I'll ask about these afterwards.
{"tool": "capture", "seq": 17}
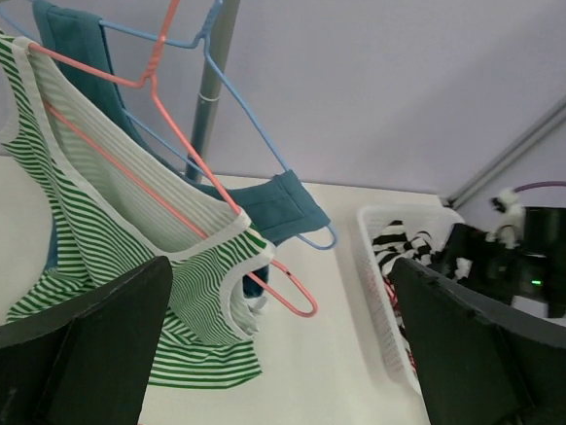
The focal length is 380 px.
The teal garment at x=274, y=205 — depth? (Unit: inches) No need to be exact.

That's 15 inches.

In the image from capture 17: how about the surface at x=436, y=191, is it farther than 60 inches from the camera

no

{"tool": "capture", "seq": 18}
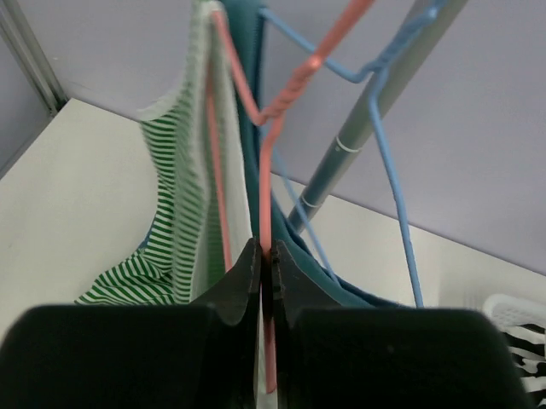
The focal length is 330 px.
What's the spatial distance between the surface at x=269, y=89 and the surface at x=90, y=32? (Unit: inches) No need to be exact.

Roughly 11 inches.

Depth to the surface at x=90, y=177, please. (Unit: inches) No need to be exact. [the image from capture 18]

I'd say 22 inches.

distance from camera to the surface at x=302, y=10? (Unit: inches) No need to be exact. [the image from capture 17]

Around 20 inches.

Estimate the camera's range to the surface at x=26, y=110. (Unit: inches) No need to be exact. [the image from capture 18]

That's 23 inches.

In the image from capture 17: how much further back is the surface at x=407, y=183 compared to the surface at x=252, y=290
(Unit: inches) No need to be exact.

The surface at x=407, y=183 is 17 inches farther back.

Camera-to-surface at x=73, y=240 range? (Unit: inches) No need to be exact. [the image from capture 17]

About 21 inches from the camera.

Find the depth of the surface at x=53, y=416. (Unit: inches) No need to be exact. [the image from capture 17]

3 inches from the camera.

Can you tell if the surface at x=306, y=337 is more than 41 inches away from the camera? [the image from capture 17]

no

